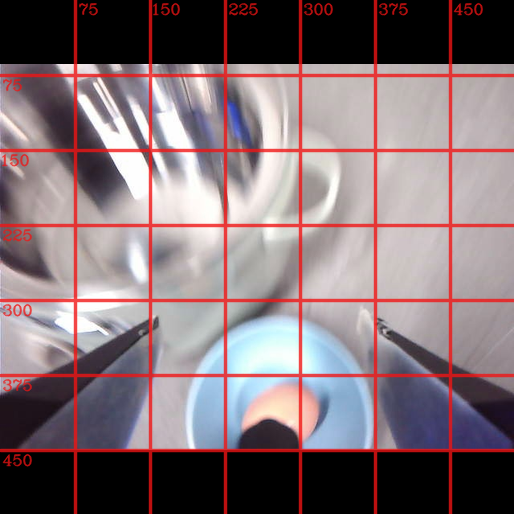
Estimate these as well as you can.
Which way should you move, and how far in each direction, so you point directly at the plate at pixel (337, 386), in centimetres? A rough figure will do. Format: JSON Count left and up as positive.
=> {"left_cm": -6, "up_cm": -12}
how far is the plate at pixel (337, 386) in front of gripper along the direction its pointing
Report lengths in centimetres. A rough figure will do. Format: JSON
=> {"estimate_cm": 10}
